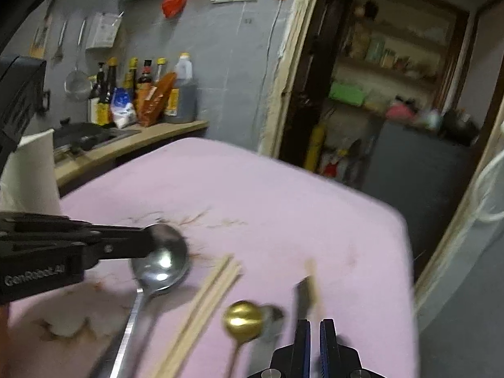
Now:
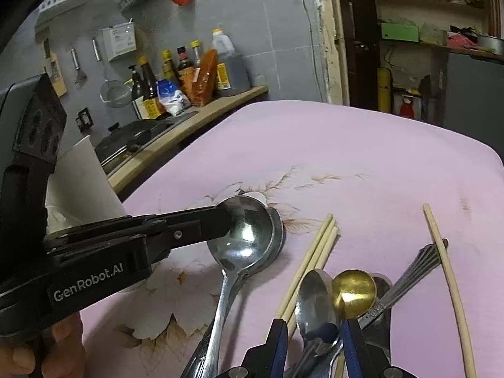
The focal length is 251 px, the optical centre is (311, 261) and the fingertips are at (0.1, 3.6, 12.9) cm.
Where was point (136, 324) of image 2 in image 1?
[53, 320]
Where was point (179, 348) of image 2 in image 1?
[89, 348]
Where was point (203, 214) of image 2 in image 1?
[131, 234]
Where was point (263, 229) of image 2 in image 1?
[177, 258]
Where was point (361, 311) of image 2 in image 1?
[251, 334]
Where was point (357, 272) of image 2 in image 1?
[248, 303]
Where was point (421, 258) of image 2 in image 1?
[302, 299]
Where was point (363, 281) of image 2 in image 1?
[253, 310]
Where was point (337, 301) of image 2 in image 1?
[229, 324]
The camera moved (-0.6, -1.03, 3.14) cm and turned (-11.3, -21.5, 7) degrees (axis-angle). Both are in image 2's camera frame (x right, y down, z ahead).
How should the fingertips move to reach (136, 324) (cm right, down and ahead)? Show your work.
In image 1: (53, 320)
Lens distortion: too large to triangulate
Estimated depth ~ 15.3 cm
Right of the camera ~ -13.3 cm
Down from the camera ~ 4.8 cm
From the fingertips = (right, down, depth) - fingertips = (-13.3, 4.8, 15.3) - (0.1, 3.6, 12.9) = (-13.4, 1.2, 2.4) cm
Is that point where the fingertips would close? no
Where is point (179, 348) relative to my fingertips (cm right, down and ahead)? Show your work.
In image 1: (89, 348)
Lens distortion: too large to triangulate
Estimated depth ~ 14.5 cm
Right of the camera ~ -8.9 cm
Down from the camera ~ 5.9 cm
From the fingertips = (right, down, depth) - fingertips = (-8.9, 5.9, 14.5) - (0.1, 3.6, 12.9) = (-9.0, 2.3, 1.6) cm
Is that point where the fingertips would close? no
